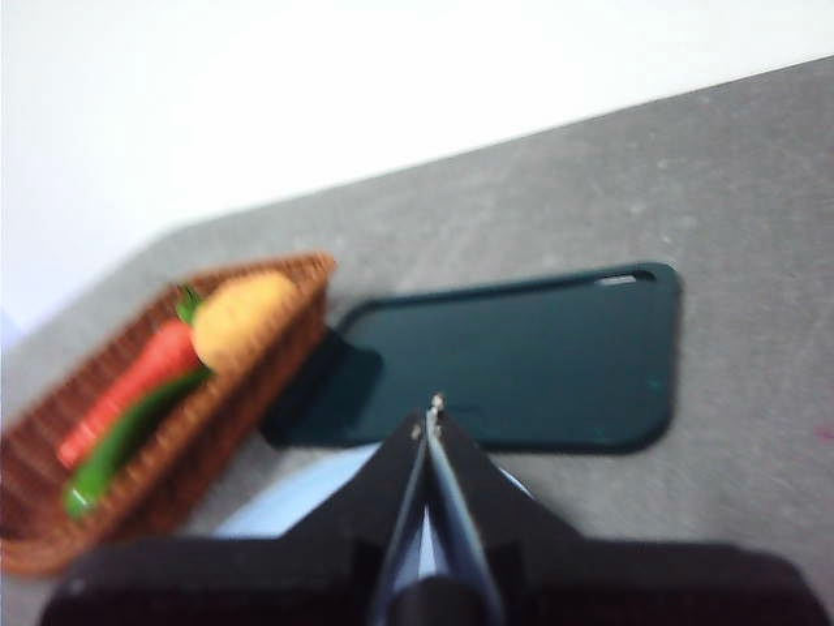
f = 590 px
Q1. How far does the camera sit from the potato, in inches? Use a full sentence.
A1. Seen from the camera, the potato lies at a depth of 17.2 inches.

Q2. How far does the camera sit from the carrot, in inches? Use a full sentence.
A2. Seen from the camera, the carrot lies at a depth of 18.0 inches.

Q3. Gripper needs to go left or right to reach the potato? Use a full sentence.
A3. In this image, the potato sits on the gripper's left.

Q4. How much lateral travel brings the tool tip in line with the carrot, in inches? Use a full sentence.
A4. Relative to the jaws, the side-to-side position of the carrot is 9.0 inches left.

